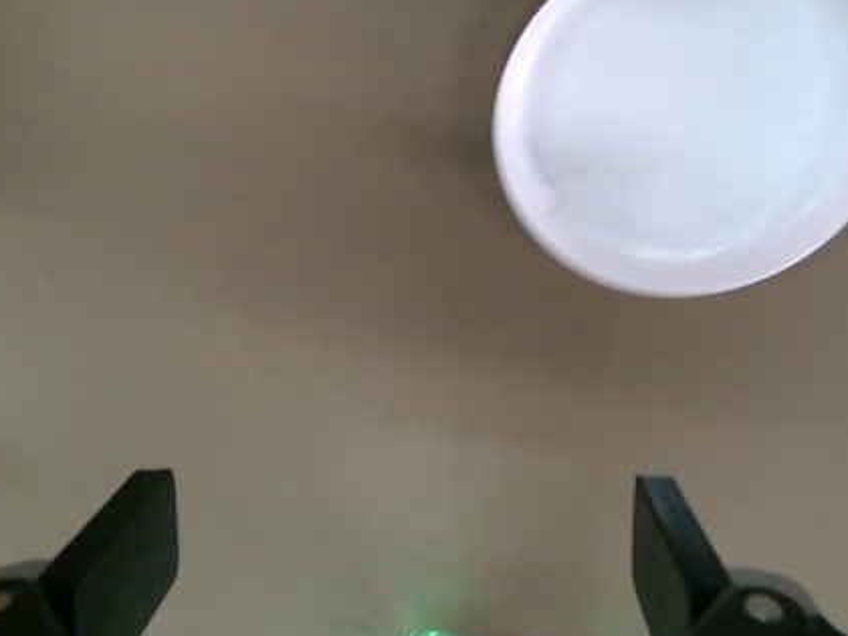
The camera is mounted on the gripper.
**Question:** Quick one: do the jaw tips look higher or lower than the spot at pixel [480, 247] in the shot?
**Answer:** lower

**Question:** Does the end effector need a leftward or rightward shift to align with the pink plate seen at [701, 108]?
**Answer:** right

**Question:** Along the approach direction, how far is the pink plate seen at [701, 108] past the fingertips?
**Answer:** 23.1 cm

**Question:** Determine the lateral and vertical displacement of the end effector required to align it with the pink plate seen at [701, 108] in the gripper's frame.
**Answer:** right by 13.1 cm, then up by 8.3 cm

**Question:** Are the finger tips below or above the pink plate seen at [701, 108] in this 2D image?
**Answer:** below

